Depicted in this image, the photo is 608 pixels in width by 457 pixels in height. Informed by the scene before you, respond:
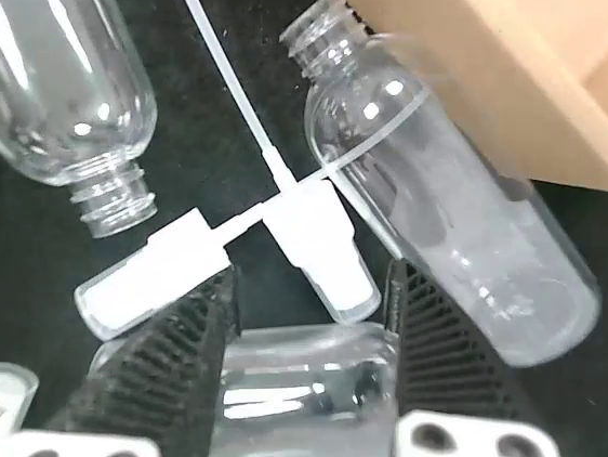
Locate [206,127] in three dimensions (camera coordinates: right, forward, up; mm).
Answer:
(-30, 147, 31)

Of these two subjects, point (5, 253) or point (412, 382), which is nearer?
point (412, 382)

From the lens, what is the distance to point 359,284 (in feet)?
0.519

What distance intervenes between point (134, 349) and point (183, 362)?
1.0 cm

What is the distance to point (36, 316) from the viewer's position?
0.491 ft

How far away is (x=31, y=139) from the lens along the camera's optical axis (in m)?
0.113

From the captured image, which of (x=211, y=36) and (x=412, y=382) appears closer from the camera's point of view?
(x=412, y=382)

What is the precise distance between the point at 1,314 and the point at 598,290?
0.200 metres

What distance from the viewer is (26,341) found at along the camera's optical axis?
0.494ft

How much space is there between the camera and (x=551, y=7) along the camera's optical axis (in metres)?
0.161

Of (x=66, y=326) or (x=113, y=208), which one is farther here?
(x=66, y=326)

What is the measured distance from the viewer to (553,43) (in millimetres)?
163

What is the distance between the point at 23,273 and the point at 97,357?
34mm

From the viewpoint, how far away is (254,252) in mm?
155

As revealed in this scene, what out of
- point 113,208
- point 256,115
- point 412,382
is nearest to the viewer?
point 412,382

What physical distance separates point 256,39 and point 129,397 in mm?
105

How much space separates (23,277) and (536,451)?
0.462 ft

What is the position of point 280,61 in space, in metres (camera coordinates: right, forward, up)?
(-0.007, 0.147, 0.050)

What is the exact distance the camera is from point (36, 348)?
0.151 meters

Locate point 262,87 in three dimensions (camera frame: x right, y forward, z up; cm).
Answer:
(-1.3, 14.7, 4.3)

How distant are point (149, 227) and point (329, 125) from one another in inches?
2.48

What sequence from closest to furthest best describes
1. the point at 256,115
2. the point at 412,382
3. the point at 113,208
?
the point at 412,382, the point at 113,208, the point at 256,115

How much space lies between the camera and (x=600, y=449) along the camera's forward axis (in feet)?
0.634
